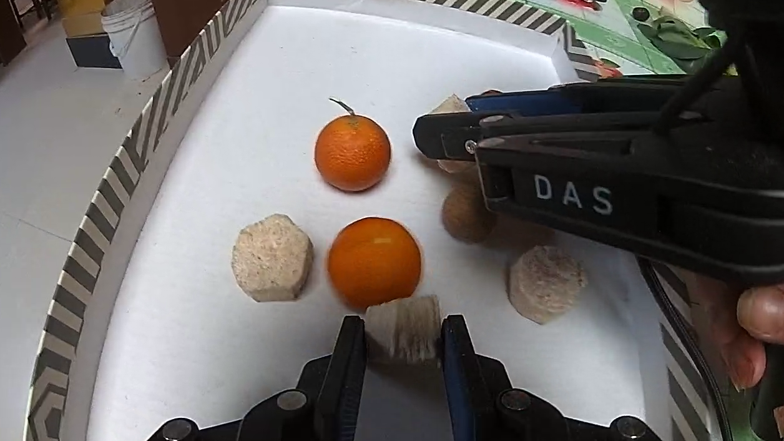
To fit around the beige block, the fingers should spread 22 mm.
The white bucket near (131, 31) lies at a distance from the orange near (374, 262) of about 1759 mm.
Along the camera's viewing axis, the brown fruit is 146 mm out.
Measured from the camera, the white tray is 157 mm away.
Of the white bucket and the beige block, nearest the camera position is the beige block.
